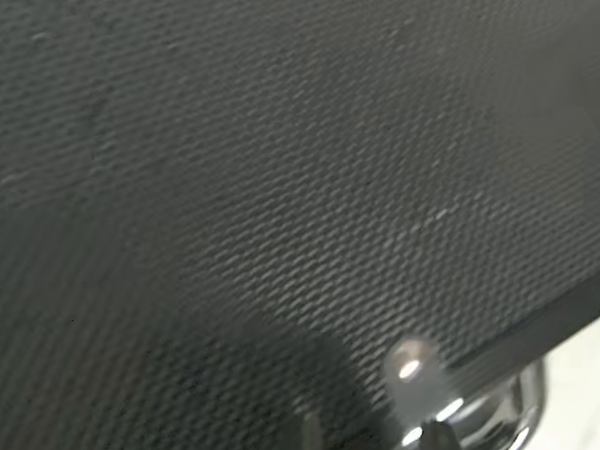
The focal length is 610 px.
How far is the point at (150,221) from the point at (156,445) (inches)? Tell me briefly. Approximately 1.2 in.
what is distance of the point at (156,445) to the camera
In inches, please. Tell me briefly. Depth: 3.7 in.
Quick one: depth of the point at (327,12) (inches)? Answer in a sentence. It's 4.2 in away.
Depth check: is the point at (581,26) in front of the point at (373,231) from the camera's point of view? nope
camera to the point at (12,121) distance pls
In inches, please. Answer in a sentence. Its depth is about 3.6 in.
